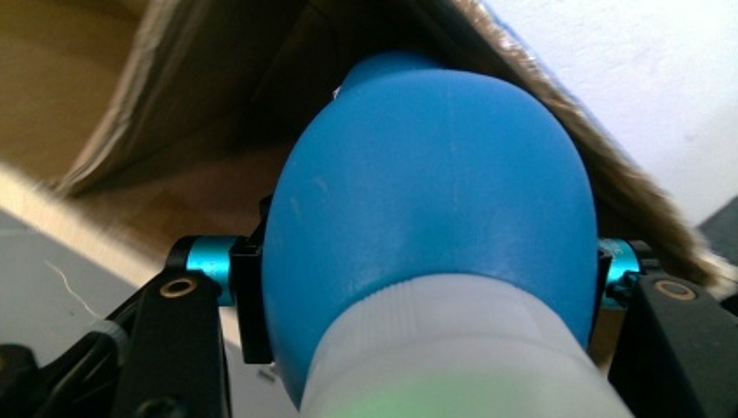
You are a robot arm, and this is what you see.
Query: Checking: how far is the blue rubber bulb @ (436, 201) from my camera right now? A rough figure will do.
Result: 7 cm
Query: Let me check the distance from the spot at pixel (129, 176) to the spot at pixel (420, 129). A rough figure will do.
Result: 10 cm
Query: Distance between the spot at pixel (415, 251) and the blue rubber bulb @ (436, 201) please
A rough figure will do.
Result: 1 cm
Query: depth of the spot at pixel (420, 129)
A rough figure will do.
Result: 7 cm
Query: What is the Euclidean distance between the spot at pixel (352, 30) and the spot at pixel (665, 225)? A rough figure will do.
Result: 19 cm
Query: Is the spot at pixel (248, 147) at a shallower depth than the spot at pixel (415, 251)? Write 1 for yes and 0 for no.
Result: 0
